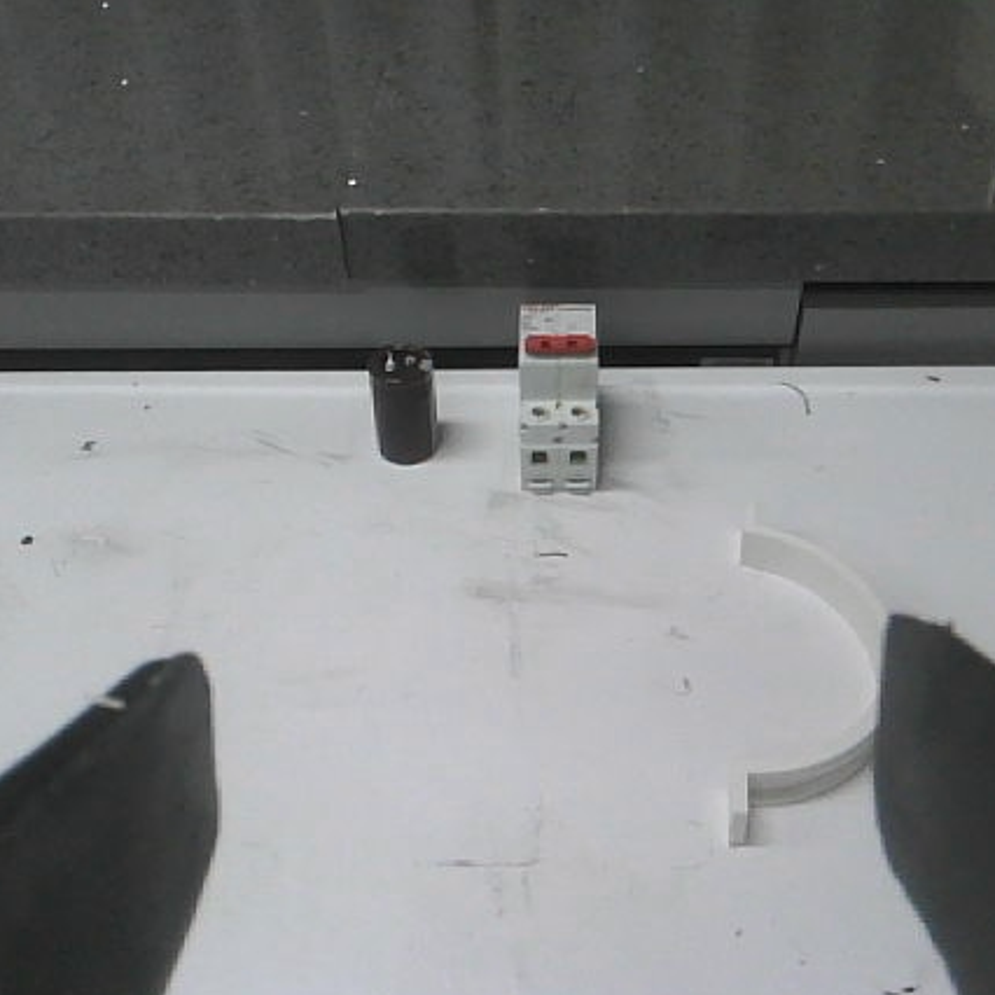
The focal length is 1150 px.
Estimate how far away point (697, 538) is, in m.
0.510
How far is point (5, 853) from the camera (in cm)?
7.9
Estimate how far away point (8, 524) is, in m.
0.521
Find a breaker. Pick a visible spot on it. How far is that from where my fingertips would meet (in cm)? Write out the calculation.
Where the fingertips would meet: pixel (561, 734), depth ≈ 11.7 cm
Breaker: pixel (557, 335), depth ≈ 50.3 cm
Ahead = object depth − fingertip depth = 50.3 − 11.7 = 38.6 cm
Right of the fingertips ≈ 0.8 cm
Down from the fingertips ≈ -6.9 cm
Total distance = √(ahead² + right² + down²) = √(38.6² + 0.8² + (-6.9)²) = 39.2 cm
